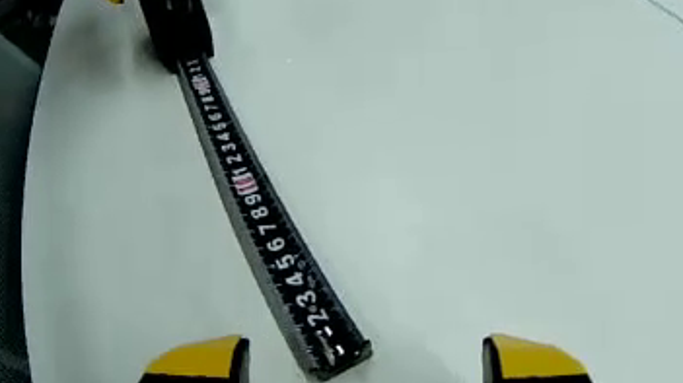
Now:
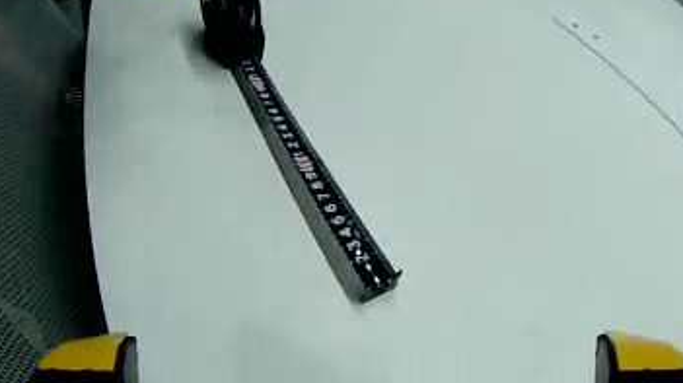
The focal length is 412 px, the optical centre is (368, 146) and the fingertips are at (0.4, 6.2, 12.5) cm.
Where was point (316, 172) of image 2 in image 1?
[260, 193]
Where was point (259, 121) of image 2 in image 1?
[199, 132]
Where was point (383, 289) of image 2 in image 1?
[350, 363]
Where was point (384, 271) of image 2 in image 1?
[349, 337]
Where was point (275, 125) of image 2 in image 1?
[213, 135]
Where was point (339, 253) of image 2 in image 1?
[284, 311]
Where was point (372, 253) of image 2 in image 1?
[332, 310]
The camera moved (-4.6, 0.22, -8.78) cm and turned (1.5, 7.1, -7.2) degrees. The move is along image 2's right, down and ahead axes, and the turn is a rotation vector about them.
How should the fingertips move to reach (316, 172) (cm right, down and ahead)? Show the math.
In image 1: (260, 193)
Lens distortion: small
With the camera's turn undone = (260, 193) rotated by (-1.5, -7.1, 7.2) degrees = (197, 188)
Shift in x = 197 - 316 = -119 px
Pixels from centre = 197 - 368 = -171 px
Depth = (focal length * move right - pixels from centre * move ahead) / shift = (412 * (-4.6) - (-171) * (-8.78)) / (-119) = (-1895.2 - 1501.38) / (-119) = -3396.58 / (-119) = 28.5 cm
Right of the camera = (x - centre x) * depth / focal length = (316 - 368) * 28.5 / 412 = -3.6 cm
Down from the camera = (y - centre y) * depth / focal length = (172 - 146) * 28.5 / 412 = 1.8 cm
Offset = (right, down, depth) - fingertips = (-3.6, 1.8, 28.5) - (0.4, 6.2, 12.5) = (-4.0, -4.4, 16.0) cm
Would closing now pinch that exact spot? no
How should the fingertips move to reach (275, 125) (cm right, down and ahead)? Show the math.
In image 1: (213, 135)
Lens distortion: small
With the camera's turn undone = (213, 135) rotated by (-1.5, -7.1, 7.2) degrees = (154, 122)
Shift in x = 154 - 275 = -121 px
Pixels from centre = 154 - 368 = -214 px
Depth = (focal length * move right - pixels from centre * move ahead) / shift = (412 * (-4.6) - (-214) * (-8.78)) / (-121) = (-1895.2 - 1878.92) / (-121) = -3774.12 / (-121) = 31.2 cm
Right of the camera: about -7.2 cm
Down from the camera: about -1.6 cm
Offset = (right, down, depth) - fingertips = (-7.2, -1.6, 31.2) - (0.4, 6.2, 12.5) = (-7.6, -7.8, 18.7) cm
Would closing now pinch that exact spot? no
